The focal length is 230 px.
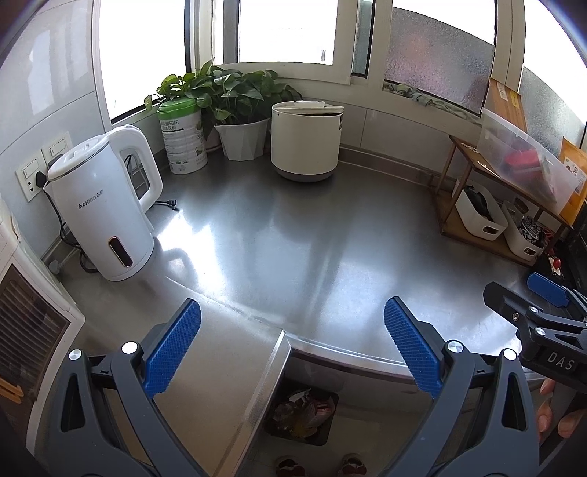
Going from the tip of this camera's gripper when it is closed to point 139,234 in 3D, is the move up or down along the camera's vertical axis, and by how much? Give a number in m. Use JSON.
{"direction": "up", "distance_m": 0.039}

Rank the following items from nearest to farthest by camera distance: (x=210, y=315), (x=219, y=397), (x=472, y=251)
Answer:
(x=219, y=397), (x=210, y=315), (x=472, y=251)

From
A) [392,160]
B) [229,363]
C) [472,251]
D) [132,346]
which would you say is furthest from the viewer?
[392,160]

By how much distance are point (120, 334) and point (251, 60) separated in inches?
31.40

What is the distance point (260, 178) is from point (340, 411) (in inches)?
40.10

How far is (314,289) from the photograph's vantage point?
0.357 metres

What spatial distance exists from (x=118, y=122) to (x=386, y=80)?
76.2 cm

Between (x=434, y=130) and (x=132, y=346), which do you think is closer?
(x=132, y=346)

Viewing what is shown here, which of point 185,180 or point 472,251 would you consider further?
point 185,180

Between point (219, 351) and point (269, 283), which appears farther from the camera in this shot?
point (269, 283)

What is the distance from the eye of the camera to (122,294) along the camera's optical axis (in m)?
0.316

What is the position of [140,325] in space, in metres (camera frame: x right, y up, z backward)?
(-0.246, -0.143, -0.281)

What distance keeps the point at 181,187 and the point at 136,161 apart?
17.5cm

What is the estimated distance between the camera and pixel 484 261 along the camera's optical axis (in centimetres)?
40.8

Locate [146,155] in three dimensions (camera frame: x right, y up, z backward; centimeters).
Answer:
(-25.9, 14.3, -31.7)

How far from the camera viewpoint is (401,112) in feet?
1.713

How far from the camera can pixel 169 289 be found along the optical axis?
1.105ft

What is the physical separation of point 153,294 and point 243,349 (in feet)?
0.612

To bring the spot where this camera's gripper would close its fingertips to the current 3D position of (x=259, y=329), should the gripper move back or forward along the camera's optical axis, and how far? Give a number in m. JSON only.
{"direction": "forward", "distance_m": 0.173}

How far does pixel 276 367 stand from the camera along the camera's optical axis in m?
0.266

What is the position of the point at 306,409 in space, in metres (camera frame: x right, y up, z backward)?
(0.041, -0.553, -0.570)

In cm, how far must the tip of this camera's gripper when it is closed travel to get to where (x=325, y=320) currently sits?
21.3

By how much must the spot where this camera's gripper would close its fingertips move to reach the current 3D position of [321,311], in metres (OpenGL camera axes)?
(0.043, -0.079, -0.198)

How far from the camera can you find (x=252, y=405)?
22.4 centimetres

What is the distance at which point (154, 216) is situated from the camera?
0.465 metres

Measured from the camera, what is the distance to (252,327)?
30.5 cm

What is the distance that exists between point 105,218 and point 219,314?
0.239 meters
